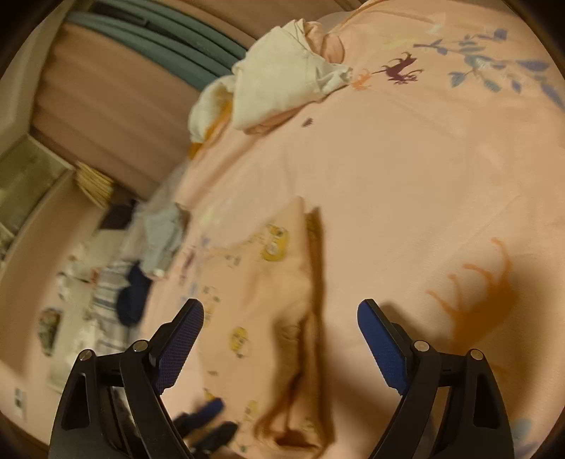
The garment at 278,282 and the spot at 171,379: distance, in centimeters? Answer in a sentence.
I get 12.4 cm.
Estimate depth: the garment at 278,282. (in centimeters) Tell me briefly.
Roughly 18.1 cm.
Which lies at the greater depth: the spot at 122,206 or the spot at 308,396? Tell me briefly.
The spot at 122,206.
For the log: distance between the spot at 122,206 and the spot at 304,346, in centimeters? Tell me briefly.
Somewhere around 165.5 cm.
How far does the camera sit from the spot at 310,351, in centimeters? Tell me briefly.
Approximately 14.6 cm.
